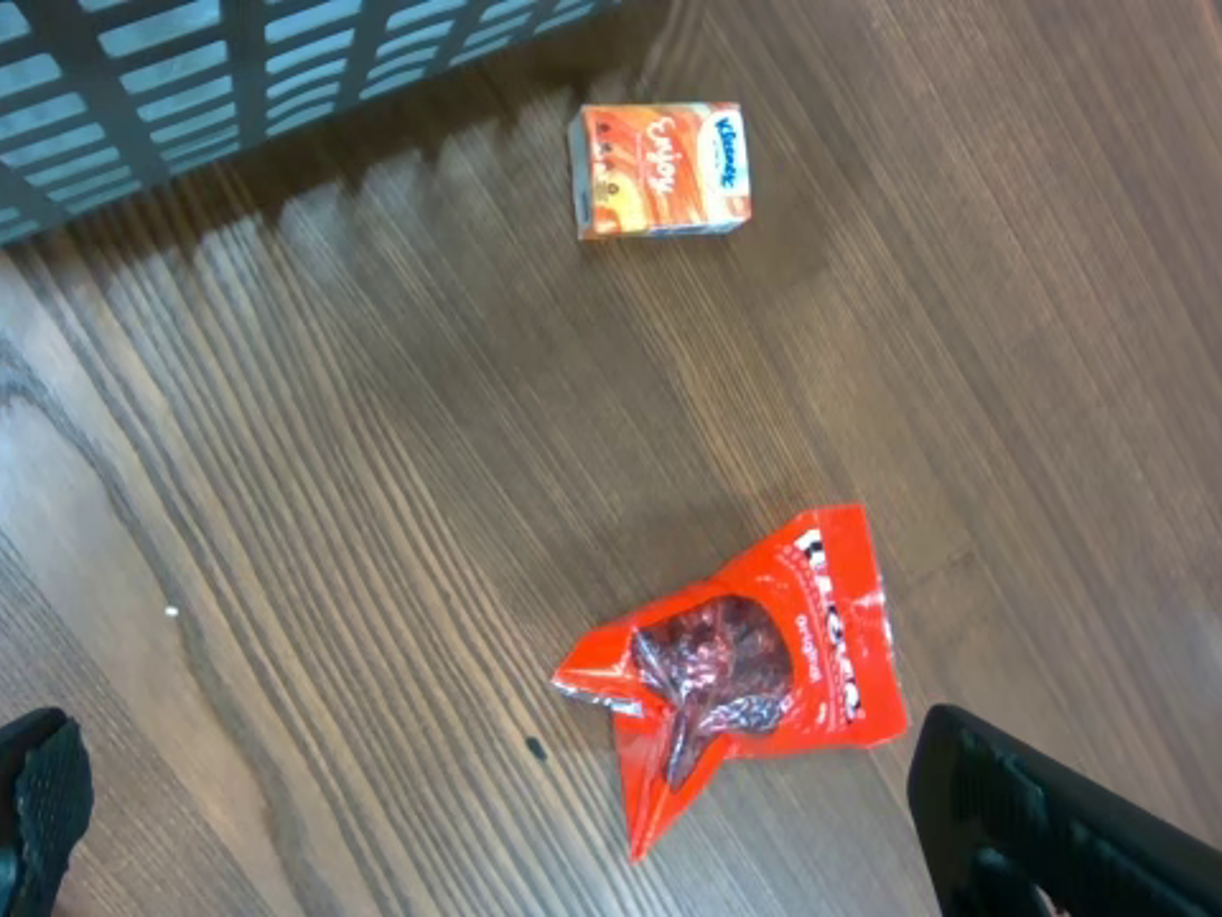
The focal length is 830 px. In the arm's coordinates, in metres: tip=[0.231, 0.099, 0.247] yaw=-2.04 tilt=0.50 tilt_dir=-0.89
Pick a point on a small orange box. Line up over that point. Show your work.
Small orange box: at (660, 154)
Spot straight below the gripper: (360, 539)
Offset right in the picture ≈ 0.120 m
Offset up in the picture ≈ 0.163 m
Picture right, in the arm's axes = (cos(yaw), sin(yaw)) = (cos(-2.04), sin(-2.04)) = (-0.452, -0.892)
Picture up, in the arm's axes = (-sin(yaw), cos(yaw)) = (0.892, -0.452)
Move = offset right * picture right + offset up * picture up = 0.120 * (-0.452, -0.892) + 0.163 * (0.892, -0.452) = (0.091, -0.181) m
Goal = tip + move = (0.231, 0.099) + (0.091, -0.181) = (0.322, -0.082) m
Length of the move = sqrt(0.091^2 + (-0.181)^2) = 0.203 m
Lined up before moving (within 0.02 m)? 0.203 >= 0.02, so no
